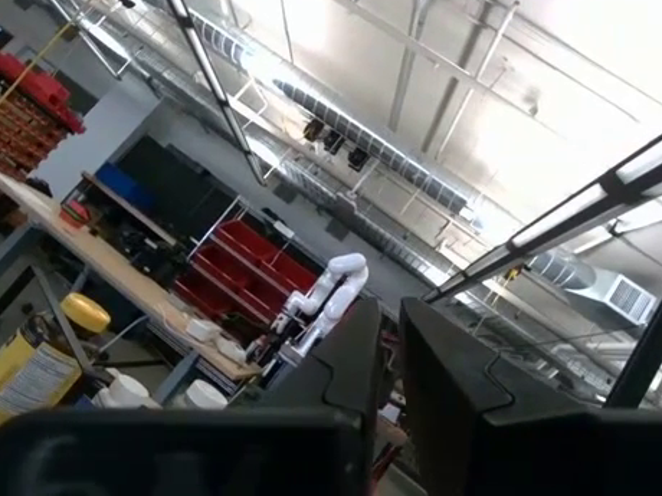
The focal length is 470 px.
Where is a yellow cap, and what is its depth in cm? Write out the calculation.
Position in the image: (84, 311)
Endpoints: (62, 300), (108, 324)
Span in pixels = sqrt((108 - 62)^2 + (324 - 300)^2) = 52 px
Real span ≈ 4.8 cm
Distance = focal length * real span / span in pixels = 470 * 4.8 / 52 = 43.4 cm
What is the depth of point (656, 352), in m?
0.789
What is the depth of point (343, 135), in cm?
433.9
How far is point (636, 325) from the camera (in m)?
3.559
